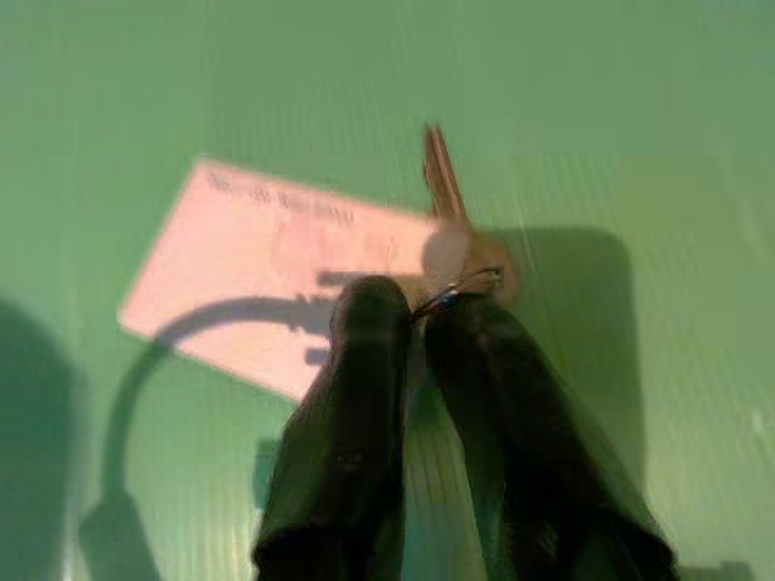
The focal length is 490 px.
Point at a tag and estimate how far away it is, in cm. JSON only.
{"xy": [254, 257], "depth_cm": 12.6}
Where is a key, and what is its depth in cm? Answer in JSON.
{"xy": [488, 253], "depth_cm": 11.9}
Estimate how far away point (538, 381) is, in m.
0.068
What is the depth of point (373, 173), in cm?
13.1
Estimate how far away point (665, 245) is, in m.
0.120
